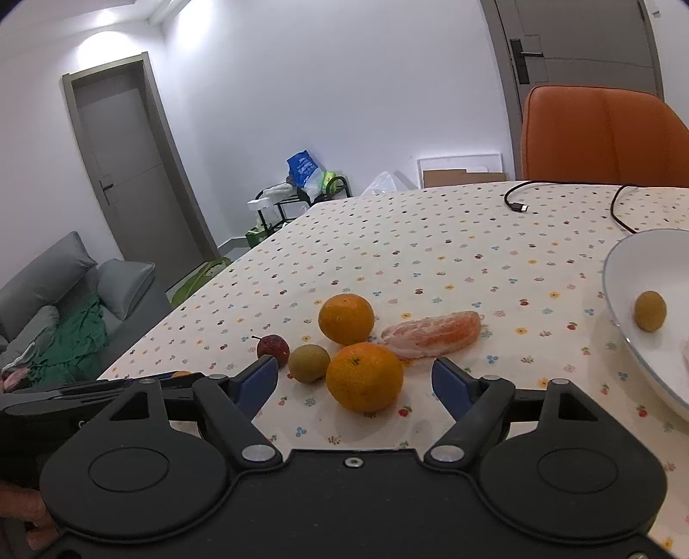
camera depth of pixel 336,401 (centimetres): 19
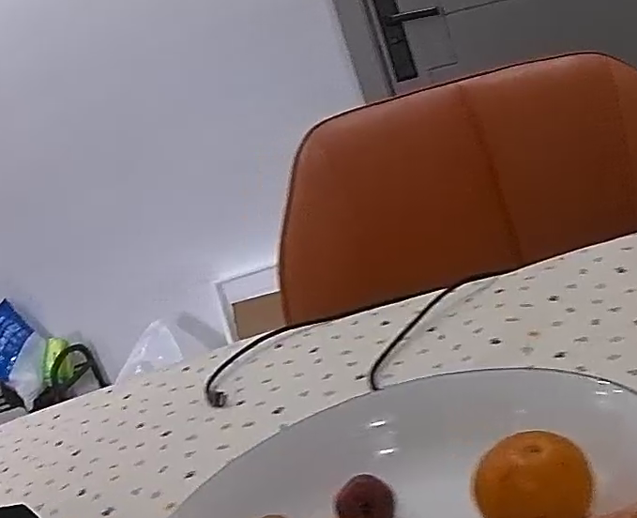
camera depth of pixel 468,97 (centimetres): 73
